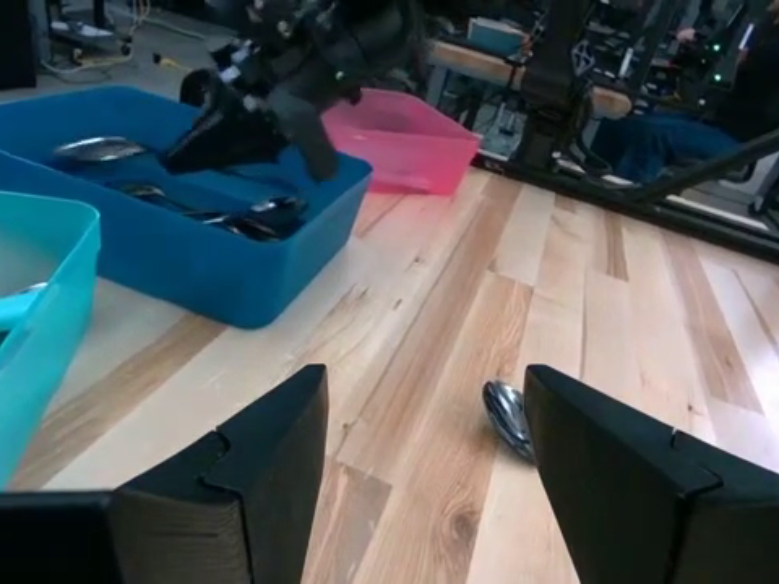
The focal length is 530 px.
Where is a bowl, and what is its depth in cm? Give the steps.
Pixel: (510, 417)
Endpoints: (499, 379), (513, 451)
Size in the image = sqrt((513 - 499)^2 + (451 - 379)^2) = 73 px
Physical size ≈ 4.0 cm
Distance = focal length * physical size / size in the image = 530 * 4.0 / 73 = 29.0 cm
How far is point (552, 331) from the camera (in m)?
0.40
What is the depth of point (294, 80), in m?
0.33
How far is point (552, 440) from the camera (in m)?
0.09
